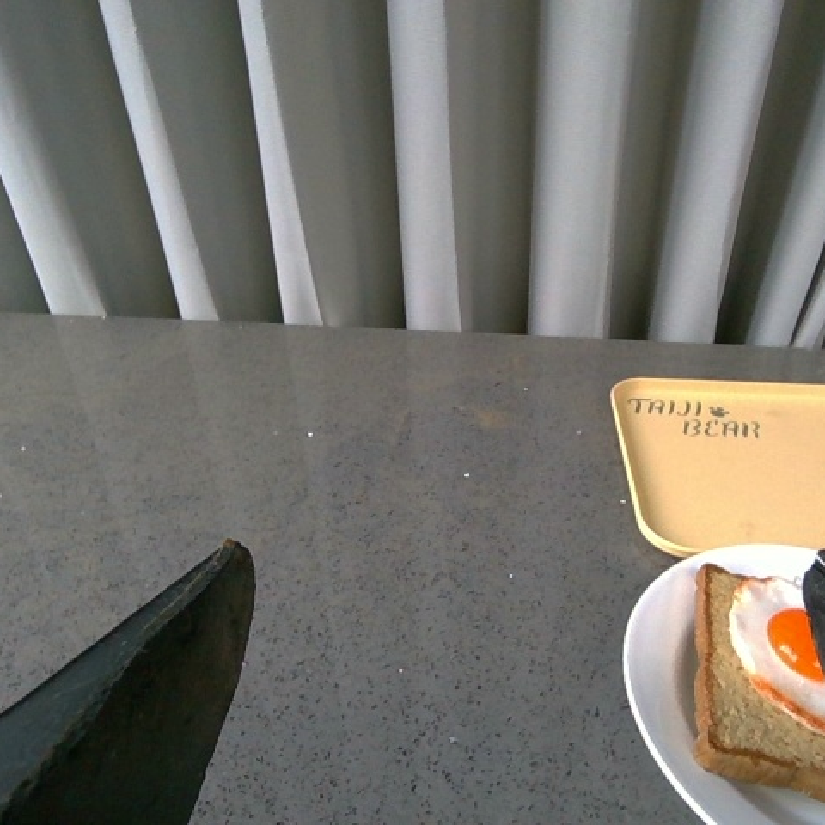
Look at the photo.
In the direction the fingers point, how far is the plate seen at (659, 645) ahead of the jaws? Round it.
Looks like 17 cm.
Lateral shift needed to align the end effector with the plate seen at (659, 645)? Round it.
From here, 9 cm to the right.
